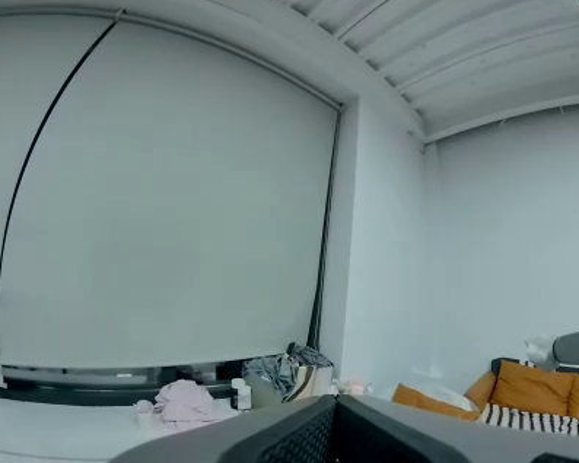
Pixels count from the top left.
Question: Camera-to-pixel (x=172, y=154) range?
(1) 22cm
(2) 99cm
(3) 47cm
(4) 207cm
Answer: 2

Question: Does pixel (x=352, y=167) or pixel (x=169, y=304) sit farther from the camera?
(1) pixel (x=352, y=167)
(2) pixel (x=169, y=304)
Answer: 1

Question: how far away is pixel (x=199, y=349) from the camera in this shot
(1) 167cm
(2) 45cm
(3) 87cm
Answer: 3

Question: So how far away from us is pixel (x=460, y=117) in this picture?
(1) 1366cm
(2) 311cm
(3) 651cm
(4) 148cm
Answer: 4

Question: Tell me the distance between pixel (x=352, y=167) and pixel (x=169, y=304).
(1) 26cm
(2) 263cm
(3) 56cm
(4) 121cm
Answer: 4

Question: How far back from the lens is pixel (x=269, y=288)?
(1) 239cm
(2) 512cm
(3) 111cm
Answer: 3

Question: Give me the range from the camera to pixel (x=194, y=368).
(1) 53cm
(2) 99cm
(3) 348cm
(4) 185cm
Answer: 2

